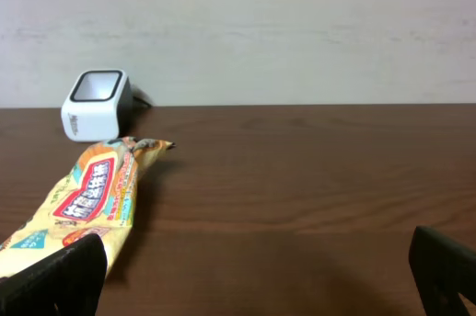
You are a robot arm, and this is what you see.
For the fingers to line up with the snack bag located at 87,207, the hand should shift 0.170 metres left.
